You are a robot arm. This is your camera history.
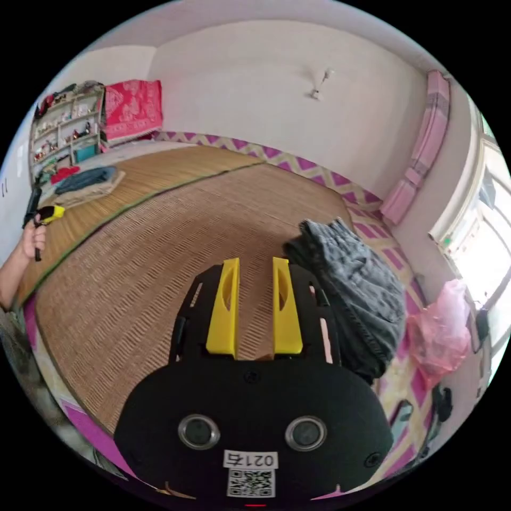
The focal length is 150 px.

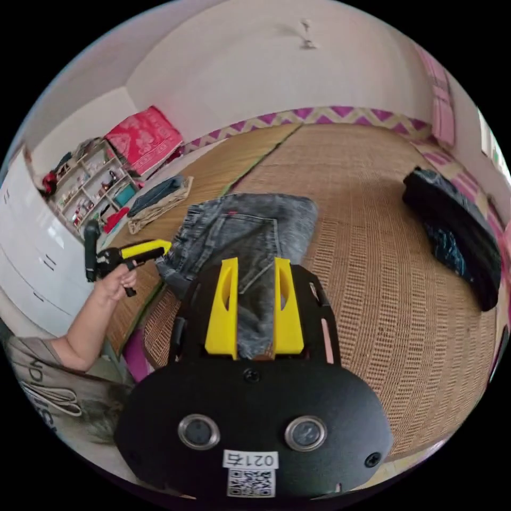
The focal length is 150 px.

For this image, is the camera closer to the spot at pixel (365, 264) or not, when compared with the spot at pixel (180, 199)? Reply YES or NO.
YES
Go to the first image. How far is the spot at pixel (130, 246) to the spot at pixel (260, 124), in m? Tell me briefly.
About 2.235 meters.
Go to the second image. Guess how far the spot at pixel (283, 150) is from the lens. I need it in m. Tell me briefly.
0.958 meters, roughly.
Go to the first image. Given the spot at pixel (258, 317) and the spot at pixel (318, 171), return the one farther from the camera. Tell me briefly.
It would be the spot at pixel (318, 171).
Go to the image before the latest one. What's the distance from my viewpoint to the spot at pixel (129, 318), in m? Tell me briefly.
Around 0.239 meters.
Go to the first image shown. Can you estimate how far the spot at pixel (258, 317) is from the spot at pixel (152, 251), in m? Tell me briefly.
Best guess: 0.343 meters.
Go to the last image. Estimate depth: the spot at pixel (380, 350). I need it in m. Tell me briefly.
0.222 meters from the camera.
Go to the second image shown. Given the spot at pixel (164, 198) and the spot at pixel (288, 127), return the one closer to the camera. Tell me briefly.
The spot at pixel (164, 198) is nearer.
